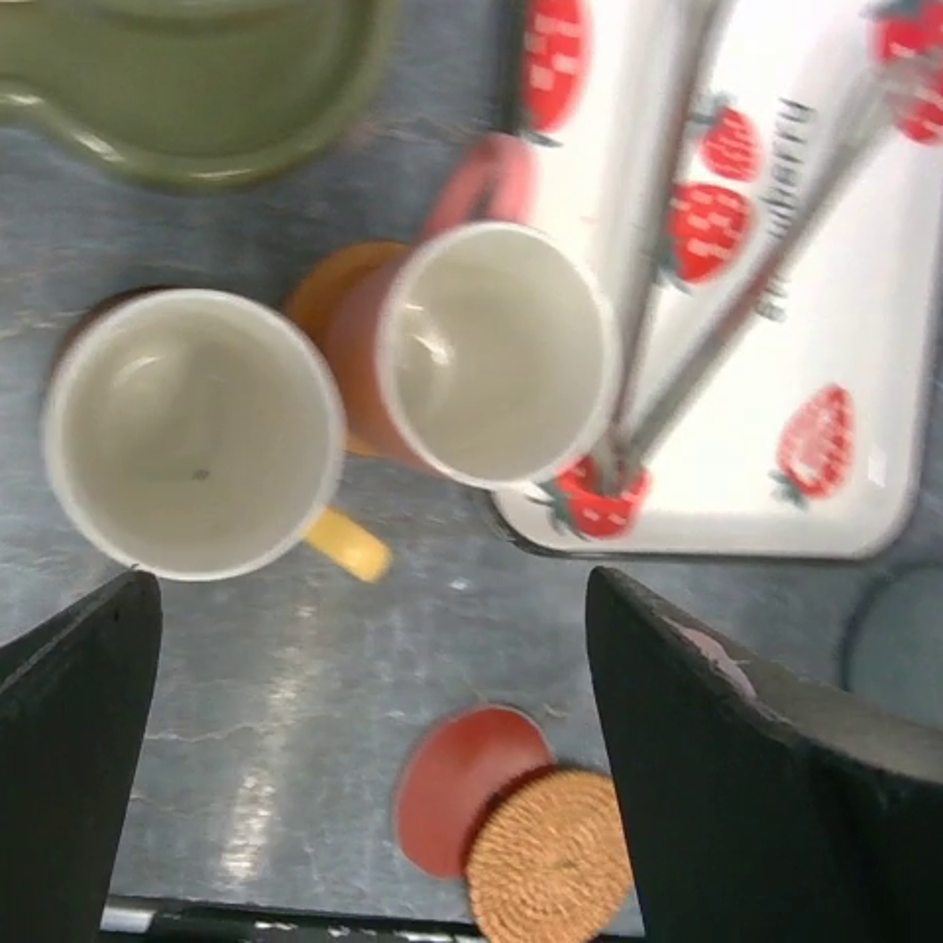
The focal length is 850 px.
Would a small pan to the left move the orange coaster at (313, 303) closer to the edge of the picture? no
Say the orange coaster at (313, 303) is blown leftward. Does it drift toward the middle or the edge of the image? the edge
